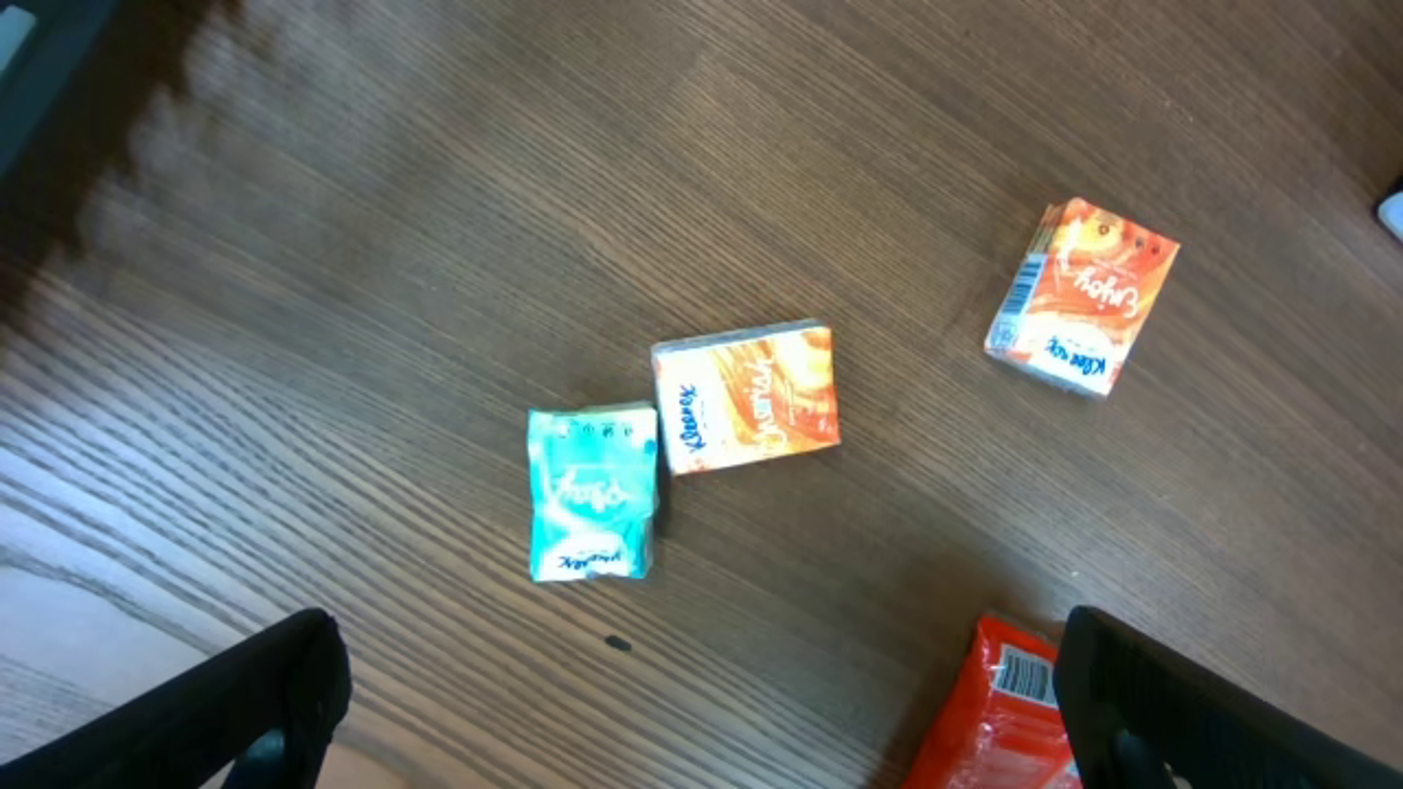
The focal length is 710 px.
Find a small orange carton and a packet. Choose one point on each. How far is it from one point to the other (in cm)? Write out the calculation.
Small orange carton: pixel (1092, 270), depth: about 29.8 cm
Packet: pixel (592, 448), depth: about 27.5 cm
Gap in the image plane: about 21.9 cm
Depth gap = 29.8 - 27.5 = 2.3 cm
Distance = sqrt(gap in the image plane^2 + depth gap^2) = sqrt(21.9^2 + 2.3^2) = 22.0 cm
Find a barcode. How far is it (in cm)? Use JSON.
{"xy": [1024, 671], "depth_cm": 32.6}
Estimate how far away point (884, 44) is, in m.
0.300
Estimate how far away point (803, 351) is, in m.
0.287
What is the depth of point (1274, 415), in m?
0.359
